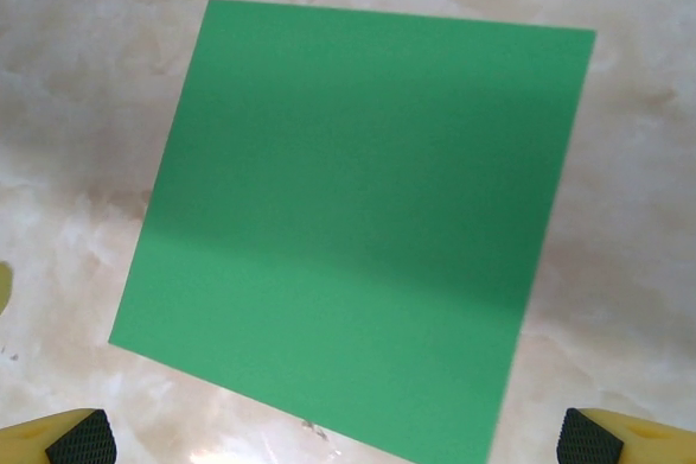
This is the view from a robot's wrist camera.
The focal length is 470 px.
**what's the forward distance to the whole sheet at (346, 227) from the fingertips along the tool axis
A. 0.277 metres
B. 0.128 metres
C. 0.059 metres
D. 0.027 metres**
B

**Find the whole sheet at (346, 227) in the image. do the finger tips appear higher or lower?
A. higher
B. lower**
B

